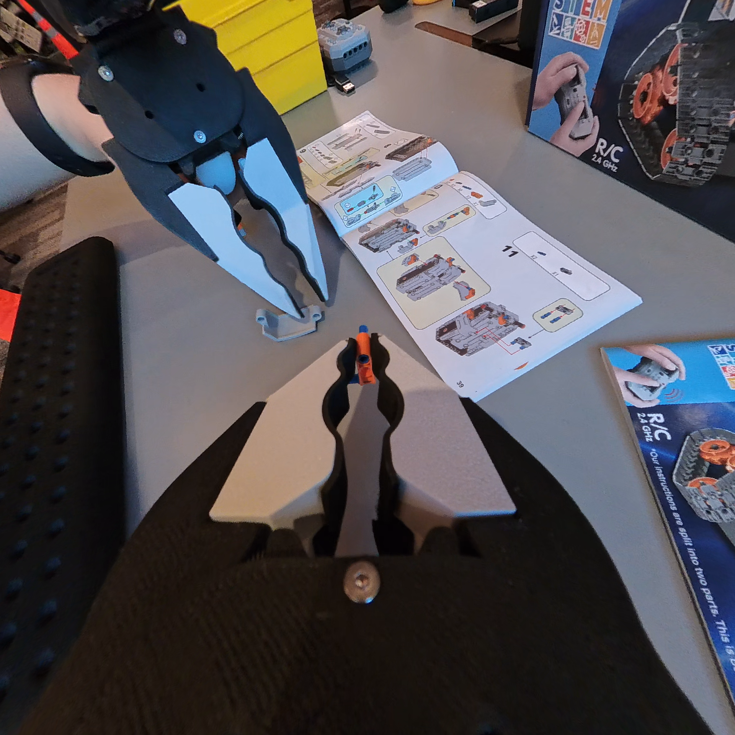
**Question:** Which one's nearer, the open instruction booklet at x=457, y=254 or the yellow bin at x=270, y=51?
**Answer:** The open instruction booklet

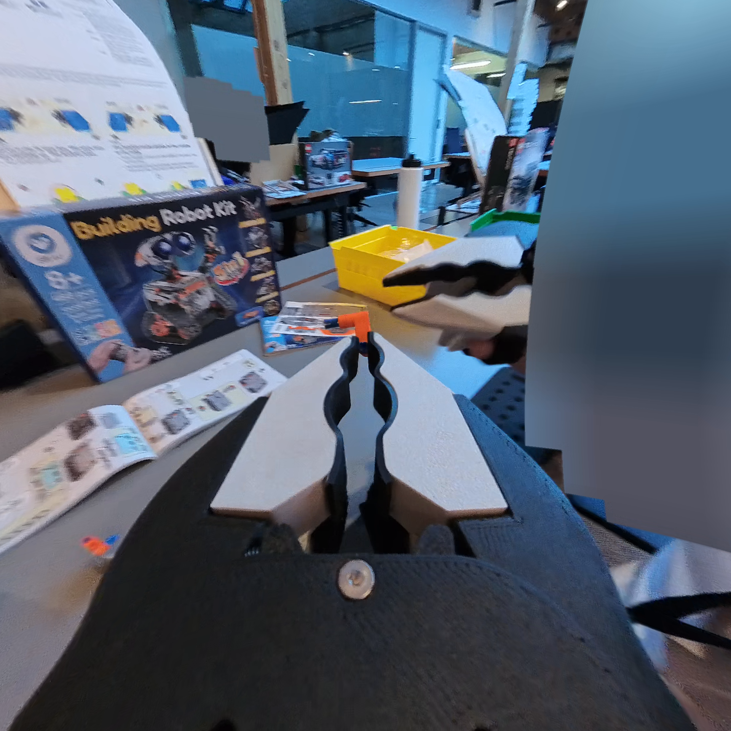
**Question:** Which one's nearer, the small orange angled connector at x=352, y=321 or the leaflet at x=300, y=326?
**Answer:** The small orange angled connector

